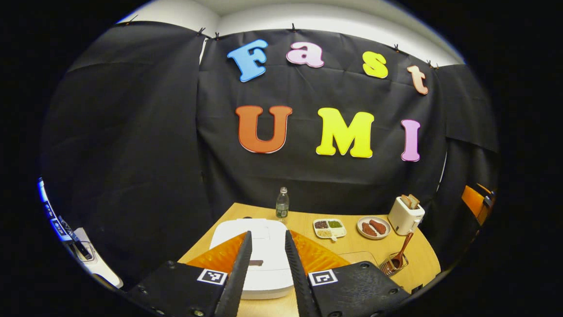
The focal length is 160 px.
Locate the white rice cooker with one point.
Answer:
[268,274]

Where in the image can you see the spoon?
(398, 257)

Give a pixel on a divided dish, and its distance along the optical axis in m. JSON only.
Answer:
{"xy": [329, 225], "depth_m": 0.640}

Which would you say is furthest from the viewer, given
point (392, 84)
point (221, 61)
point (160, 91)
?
point (221, 61)

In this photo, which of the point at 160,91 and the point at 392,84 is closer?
the point at 160,91

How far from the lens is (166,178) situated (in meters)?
0.651

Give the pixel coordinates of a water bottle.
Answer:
[282, 203]

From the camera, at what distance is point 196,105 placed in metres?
0.815

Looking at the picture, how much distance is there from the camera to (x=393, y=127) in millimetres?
731

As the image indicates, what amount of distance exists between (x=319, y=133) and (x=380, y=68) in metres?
0.662

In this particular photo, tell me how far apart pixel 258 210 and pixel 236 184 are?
0.236m

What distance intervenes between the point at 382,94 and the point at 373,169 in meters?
0.525

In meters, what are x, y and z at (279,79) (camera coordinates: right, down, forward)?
(-0.007, -0.514, 0.785)

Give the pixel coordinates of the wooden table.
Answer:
(412, 274)

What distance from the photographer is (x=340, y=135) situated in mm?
808

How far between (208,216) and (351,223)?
0.910 m

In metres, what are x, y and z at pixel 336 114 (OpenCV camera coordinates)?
(0.303, -0.280, 0.791)

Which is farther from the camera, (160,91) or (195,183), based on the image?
(195,183)

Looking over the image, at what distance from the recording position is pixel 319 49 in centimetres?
70.6

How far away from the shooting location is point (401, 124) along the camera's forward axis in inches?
27.84

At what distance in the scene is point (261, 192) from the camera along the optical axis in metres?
0.882

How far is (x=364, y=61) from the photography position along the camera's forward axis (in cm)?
67.2
